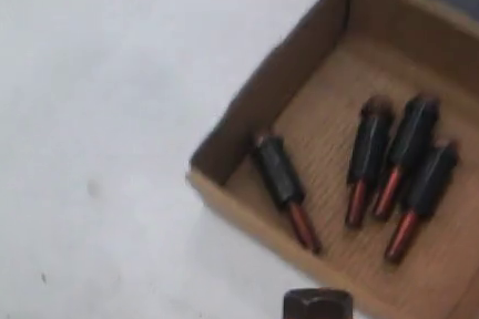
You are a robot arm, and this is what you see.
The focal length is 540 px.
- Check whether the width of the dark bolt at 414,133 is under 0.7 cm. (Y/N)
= N
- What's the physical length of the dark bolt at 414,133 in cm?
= 7.6
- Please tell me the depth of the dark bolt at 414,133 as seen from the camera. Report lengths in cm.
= 30.2
